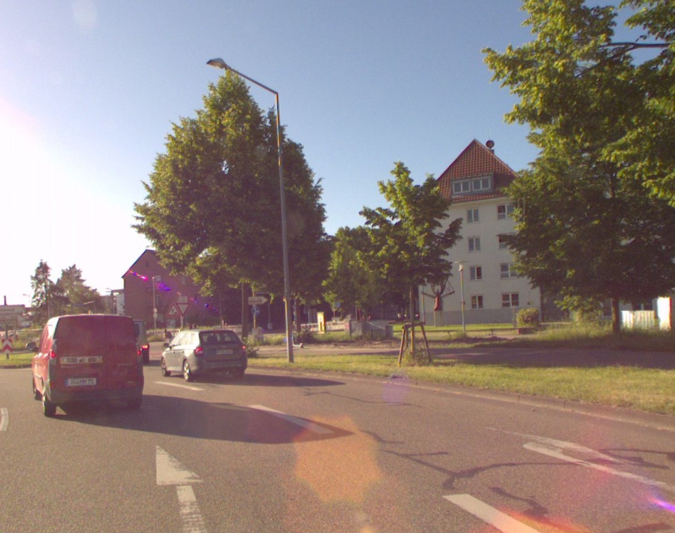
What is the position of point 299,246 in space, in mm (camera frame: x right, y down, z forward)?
(-1690, -769, 23356)

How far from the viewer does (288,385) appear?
13371mm

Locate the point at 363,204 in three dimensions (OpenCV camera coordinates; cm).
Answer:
(62, -183, 1843)

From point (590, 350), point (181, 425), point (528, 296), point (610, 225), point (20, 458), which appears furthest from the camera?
point (528, 296)

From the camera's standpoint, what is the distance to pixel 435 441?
7256 mm

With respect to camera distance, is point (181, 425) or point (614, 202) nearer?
point (181, 425)

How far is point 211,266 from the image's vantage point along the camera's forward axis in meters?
27.2

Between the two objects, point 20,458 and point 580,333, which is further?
point 580,333

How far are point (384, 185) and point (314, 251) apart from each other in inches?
261

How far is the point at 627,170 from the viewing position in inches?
421

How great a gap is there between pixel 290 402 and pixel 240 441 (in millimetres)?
3206

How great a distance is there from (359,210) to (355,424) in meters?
10.9

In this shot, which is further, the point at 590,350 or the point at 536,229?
the point at 536,229

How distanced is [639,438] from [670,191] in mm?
4548

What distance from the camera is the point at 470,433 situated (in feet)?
25.3

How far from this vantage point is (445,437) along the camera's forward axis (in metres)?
7.44

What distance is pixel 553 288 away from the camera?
23.4 m

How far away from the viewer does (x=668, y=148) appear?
34.5 ft

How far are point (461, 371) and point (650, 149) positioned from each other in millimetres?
6400

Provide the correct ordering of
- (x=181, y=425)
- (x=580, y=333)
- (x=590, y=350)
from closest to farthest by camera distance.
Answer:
(x=181, y=425) < (x=590, y=350) < (x=580, y=333)

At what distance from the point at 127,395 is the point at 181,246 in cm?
1642

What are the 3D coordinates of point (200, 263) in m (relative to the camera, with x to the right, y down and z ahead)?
(-6.71, -0.15, 27.34)

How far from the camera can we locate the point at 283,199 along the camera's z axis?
22.5 meters
